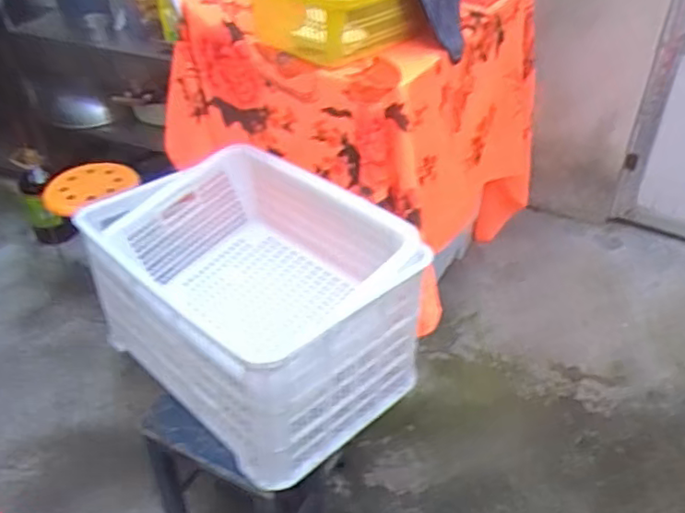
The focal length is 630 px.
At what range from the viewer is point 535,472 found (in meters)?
1.57

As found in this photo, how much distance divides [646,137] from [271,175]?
1.35m

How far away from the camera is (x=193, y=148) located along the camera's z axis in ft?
4.99

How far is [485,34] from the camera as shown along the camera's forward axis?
4.703ft

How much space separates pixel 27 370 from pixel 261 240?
0.94m

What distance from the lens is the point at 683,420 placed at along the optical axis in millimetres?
1653

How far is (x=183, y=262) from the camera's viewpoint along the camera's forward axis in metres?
1.42

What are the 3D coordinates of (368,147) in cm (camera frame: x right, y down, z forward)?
(5.1, -21.7, 126.7)

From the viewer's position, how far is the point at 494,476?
5.180ft

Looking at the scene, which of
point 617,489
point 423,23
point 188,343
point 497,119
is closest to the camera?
point 188,343

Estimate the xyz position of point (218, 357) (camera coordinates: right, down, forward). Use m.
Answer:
(-0.196, 0.161, 1.008)

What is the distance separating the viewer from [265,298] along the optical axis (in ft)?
4.42

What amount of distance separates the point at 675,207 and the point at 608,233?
0.742 feet

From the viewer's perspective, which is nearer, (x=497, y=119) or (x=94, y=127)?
(x=497, y=119)

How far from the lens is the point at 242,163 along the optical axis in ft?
4.76

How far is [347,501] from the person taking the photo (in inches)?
59.52

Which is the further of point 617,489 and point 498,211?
point 498,211

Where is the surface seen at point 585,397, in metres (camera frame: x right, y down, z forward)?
(0.666, 0.386, 1.739)

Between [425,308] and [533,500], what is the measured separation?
0.55m

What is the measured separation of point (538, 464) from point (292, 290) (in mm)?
787

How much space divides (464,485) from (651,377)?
0.64 metres

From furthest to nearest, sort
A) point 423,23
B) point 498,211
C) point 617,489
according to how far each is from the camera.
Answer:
1. point 498,211
2. point 617,489
3. point 423,23

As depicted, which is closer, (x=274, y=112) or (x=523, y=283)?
(x=274, y=112)
